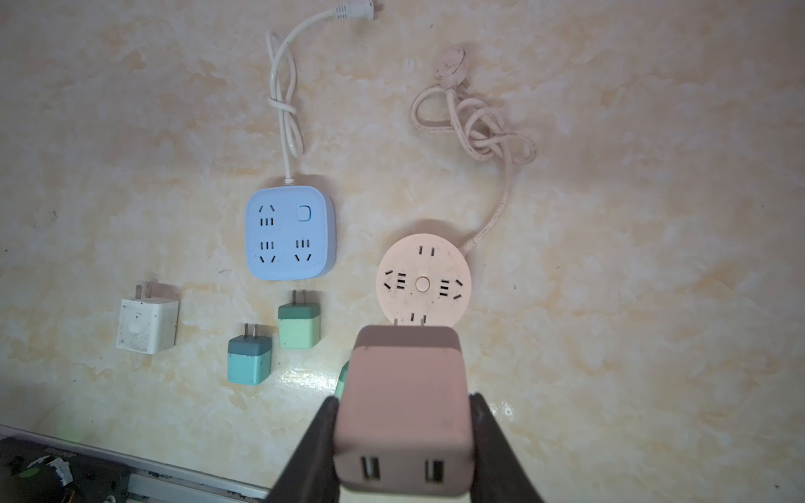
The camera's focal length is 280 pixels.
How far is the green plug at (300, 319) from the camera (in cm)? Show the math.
Physical span ≈ 4.5 cm
Edge pixels: (278, 319), (320, 319)
Span in pixels = 320 - 278 = 42 px
Distance = focal length × physical span / span in pixels = 280 × 4.5 / 42 = 30.0 cm
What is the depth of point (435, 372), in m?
0.09
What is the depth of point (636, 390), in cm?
29.2
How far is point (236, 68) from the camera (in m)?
0.36
